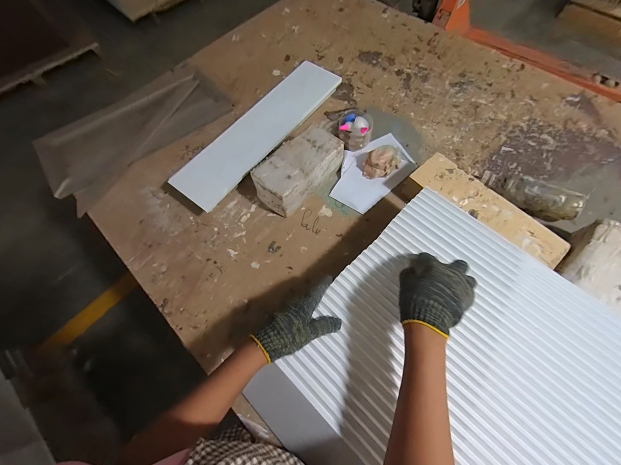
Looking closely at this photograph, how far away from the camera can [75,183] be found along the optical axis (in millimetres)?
692

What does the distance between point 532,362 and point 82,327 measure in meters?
1.804

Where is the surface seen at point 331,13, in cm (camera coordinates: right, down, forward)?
(7.8, -81.3, 97.9)

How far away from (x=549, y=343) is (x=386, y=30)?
1.029 metres

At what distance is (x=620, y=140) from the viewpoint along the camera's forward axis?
68.4 cm

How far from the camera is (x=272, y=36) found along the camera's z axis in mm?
949

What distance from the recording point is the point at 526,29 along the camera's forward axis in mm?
1952

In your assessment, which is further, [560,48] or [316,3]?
[560,48]

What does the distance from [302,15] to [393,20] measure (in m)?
0.336

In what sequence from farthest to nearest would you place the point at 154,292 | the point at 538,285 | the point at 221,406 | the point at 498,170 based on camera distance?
the point at 498,170 → the point at 154,292 → the point at 538,285 → the point at 221,406

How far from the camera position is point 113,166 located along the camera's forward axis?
721mm

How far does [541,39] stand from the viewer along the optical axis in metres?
1.902

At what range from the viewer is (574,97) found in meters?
0.739

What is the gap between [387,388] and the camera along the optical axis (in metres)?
0.414

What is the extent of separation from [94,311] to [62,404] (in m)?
0.423

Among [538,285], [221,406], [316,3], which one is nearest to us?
[221,406]

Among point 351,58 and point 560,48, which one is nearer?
point 351,58

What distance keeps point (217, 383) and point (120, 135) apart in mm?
739

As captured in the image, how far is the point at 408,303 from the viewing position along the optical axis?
0.378 metres

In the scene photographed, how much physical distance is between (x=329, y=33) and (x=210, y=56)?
1.401 ft

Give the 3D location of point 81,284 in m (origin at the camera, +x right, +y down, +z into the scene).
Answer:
(-1.347, 0.306, 1.553)

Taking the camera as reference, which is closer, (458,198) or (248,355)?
(248,355)

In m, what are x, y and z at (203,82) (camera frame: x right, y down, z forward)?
(-0.339, -0.475, 0.836)
